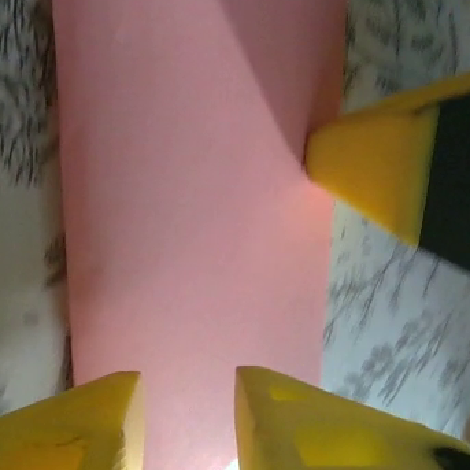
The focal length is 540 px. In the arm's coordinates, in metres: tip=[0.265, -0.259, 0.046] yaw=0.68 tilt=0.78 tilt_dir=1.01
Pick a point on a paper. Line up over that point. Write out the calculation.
Paper: pixel (189, 144)
Where the gripper would land: (94, 336)
Error right in the image ≈ 0.028 m
Error up in the image ≈ 0.039 m
Image right, in the arm's axes = (cos(yaw), sin(yaw)) = (cos(0.68), sin(0.68)) = (0.778, 0.629)
Image up, in the arm's axes = (-sin(yaw), cos(yaw)) = (-0.629, 0.778)
Move = error right × image right + error up × image up = 0.028 × (0.778, 0.629) + 0.039 × (-0.629, 0.778) = (-0.003, 0.048) m
New position = tip + move = (0.265, -0.259) + (-0.003, 0.048) = (0.262, -0.211) m
Length of the move = √((-0.003)² + 0.048²) = 0.048 m
Lined up to begin with (within 0.02 m)? 0.048 ≥ 0.02, so no
